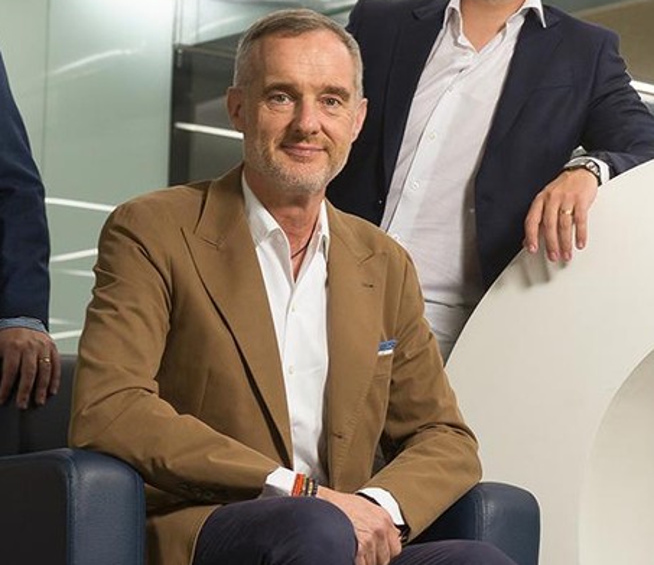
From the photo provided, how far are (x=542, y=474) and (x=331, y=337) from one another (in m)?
0.61

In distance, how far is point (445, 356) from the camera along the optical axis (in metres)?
3.57

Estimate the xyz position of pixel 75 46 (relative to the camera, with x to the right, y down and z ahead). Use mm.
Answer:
(-840, -787, 6876)

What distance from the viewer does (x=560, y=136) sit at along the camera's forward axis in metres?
3.52

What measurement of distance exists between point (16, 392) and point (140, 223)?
40cm

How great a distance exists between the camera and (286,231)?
2964mm

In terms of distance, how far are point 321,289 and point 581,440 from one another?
609 mm

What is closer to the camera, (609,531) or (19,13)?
(609,531)

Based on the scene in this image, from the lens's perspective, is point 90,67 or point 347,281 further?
point 90,67

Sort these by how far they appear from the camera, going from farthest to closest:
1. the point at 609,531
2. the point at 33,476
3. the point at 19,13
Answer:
the point at 19,13 > the point at 609,531 > the point at 33,476

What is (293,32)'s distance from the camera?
2962mm

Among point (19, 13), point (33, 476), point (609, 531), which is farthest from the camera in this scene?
point (19, 13)

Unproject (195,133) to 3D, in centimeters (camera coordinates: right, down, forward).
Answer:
(-45, -51, 701)

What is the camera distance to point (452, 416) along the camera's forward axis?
3021mm

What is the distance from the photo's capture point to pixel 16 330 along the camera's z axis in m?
3.09

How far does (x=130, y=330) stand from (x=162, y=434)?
19 cm

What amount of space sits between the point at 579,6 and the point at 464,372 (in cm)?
286

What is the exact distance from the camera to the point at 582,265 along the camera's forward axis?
3377mm

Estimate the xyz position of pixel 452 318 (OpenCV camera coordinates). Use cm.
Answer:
(22, 6, 356)

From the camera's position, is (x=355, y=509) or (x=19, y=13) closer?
(x=355, y=509)

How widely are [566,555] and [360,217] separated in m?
0.65

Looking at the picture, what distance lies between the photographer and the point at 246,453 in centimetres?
268

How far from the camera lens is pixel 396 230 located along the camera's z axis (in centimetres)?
355
